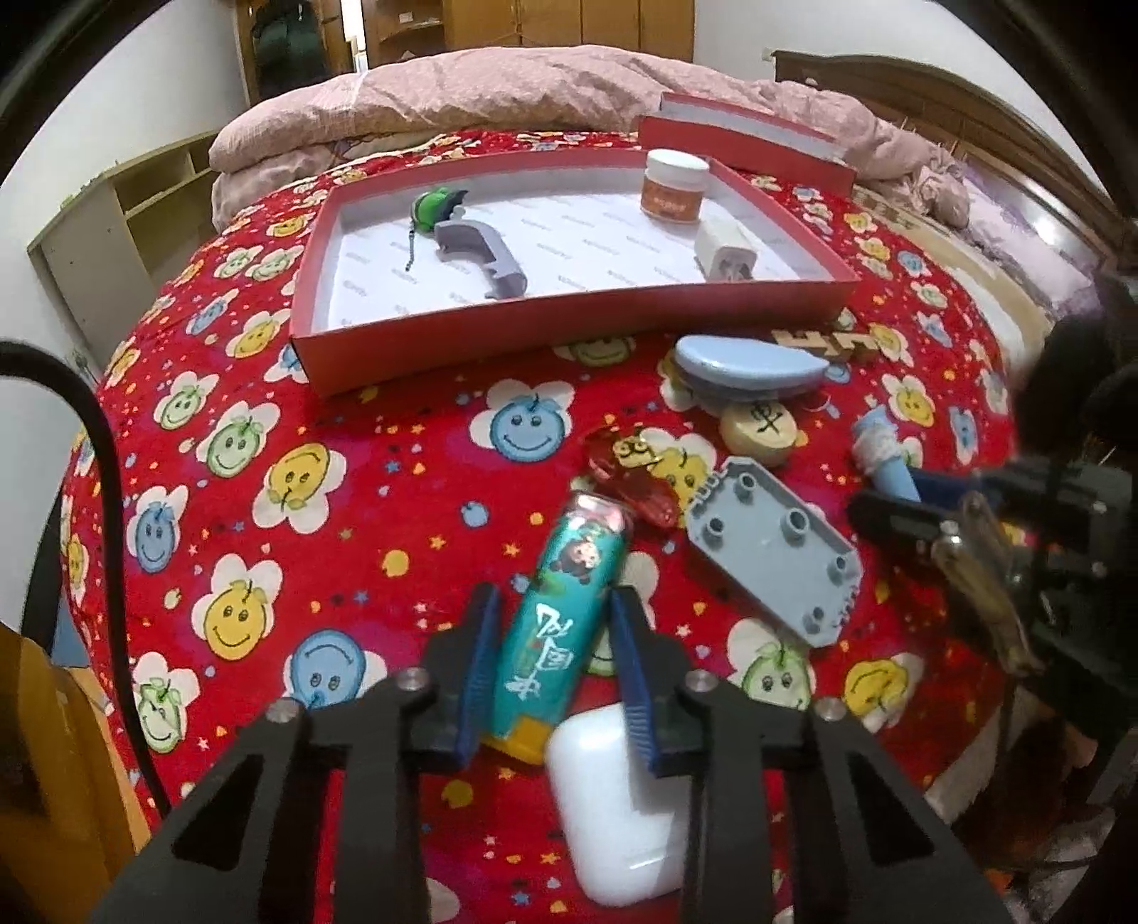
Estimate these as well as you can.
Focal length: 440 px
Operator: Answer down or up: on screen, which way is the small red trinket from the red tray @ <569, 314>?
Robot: down
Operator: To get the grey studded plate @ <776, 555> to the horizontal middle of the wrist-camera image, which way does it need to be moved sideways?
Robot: left
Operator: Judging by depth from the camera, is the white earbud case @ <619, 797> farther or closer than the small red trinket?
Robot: closer
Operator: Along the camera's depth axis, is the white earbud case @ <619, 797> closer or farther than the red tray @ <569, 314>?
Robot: closer
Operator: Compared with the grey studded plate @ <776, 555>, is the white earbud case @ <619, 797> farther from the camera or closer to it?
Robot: closer
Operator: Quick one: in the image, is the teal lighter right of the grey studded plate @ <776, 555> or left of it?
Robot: left
